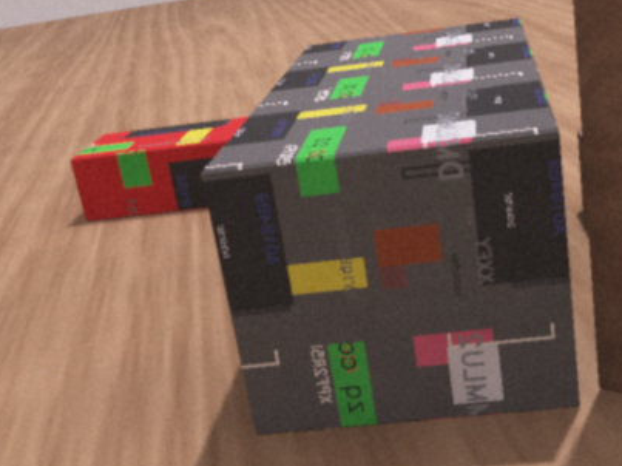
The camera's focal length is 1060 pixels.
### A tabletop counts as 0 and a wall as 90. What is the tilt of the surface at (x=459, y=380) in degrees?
Around 90°.

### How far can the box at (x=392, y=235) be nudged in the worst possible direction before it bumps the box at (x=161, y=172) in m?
Around 0.06 meters.

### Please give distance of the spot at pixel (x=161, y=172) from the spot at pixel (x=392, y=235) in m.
Around 0.26 meters.

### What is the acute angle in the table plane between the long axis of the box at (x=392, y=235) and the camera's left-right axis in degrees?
Around 82°.

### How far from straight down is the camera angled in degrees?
Around 73°.

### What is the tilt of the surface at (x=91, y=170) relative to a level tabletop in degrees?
Around 90°.

